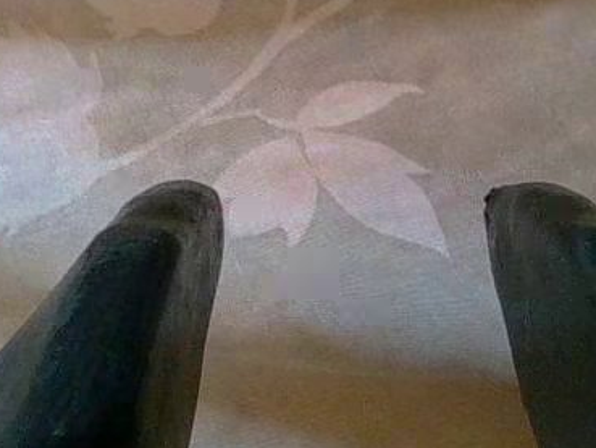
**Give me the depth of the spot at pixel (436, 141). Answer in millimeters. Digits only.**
129

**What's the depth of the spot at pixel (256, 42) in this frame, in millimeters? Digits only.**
139

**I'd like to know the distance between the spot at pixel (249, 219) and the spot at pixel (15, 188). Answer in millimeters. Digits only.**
52

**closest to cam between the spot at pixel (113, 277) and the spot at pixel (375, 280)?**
spot at pixel (113, 277)

